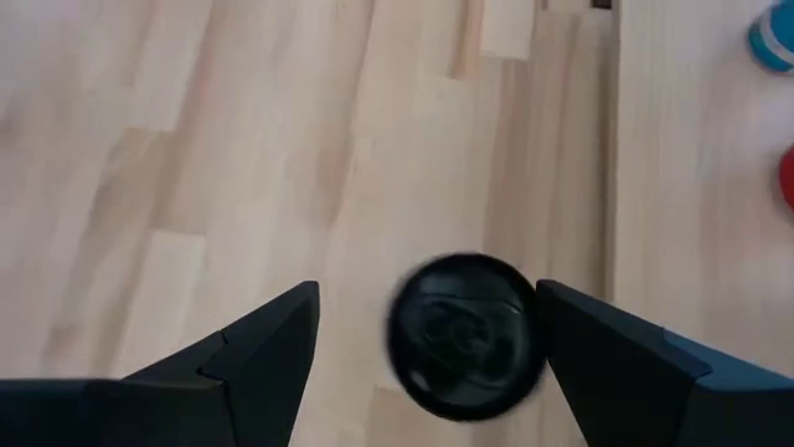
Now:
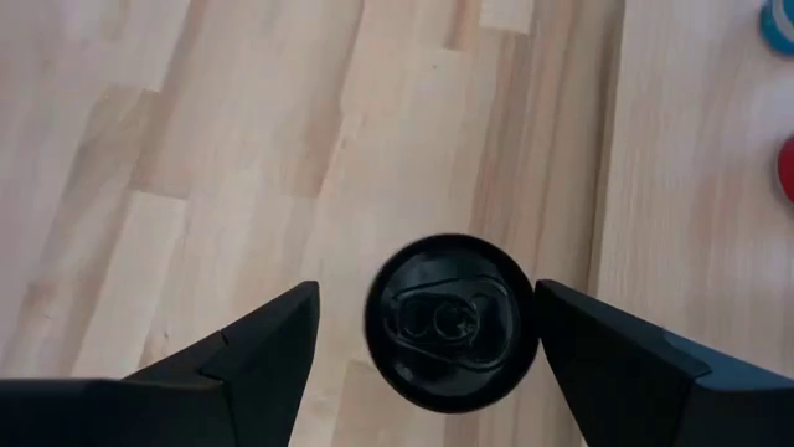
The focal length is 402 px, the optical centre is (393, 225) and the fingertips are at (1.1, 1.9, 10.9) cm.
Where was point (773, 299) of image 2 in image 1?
[785, 308]
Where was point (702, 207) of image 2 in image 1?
[708, 220]
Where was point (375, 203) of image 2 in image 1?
[390, 226]
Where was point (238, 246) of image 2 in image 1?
[258, 278]
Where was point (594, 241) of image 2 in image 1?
[607, 257]
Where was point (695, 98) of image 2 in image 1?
[693, 115]
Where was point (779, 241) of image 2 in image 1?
[783, 251]
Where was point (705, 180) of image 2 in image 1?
[708, 192]
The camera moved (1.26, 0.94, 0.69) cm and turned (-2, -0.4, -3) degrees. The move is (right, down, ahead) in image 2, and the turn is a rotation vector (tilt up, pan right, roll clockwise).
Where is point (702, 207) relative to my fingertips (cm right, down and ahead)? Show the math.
Same point in image 1: (708, 220)
Lens distortion: small
With the camera's turn undone = (708, 220) rotated by (2, 0.4, 3) degrees = (713, 223)
Parallax in y = 223 - 207 = 16 px
Pixels from centre = 223 - 225 = -2 px
Depth = (focal length · move down - pixels from centre · move ahead) / parallax = (402 · 0.94 - (-2) · 0.69) / 16 = (377.88 - (-1.38)) / 16 = 379.26 / 16 = 23.7 cm
Right of the camera ≈ 18.5 cm
Down from the camera ≈ -1.1 cm
From the fingertips = (right, down, depth) - fingertips = (18.5, -1.1, 23.7) - (1.1, 1.9, 10.9) = (17.4, -3.0, 12.8) cm
Would closing now pinch that exact spot? no
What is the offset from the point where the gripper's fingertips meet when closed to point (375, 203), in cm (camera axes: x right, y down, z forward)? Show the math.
Same point in image 1: (390, 226)
Lens distortion: small
With the camera's turn undone = (390, 226) rotated by (2, 0.4, 3) degrees = (393, 212)
Parallax in x = 393 - 375 = 18 px
Pixels from centre = 393 - 393 = 0 px
Depth = (focal length · move right - pixels from centre · move ahead) / parallax = (402 · 1.26 - 0 · 0.69) / 18 = (506.52 - 0) / 18 = 506.52 / 18 = 28.1 cm
Right of the camera = (x - centre x) · depth / focal length = (375 - 393) · 28.1 / 402 = -1.3 cm
Down from the camera = (y - centre y) · depth / focal length = (203 - 225) · 28.1 / 402 = -1.5 cm
From the fingertips = (right, down, depth) - fingertips = (-1.3, -1.5, 28.1) - (1.1, 1.9, 10.9) = (-2.4, -3.4, 17.2) cm
Would closing now pinch that exact spot? no
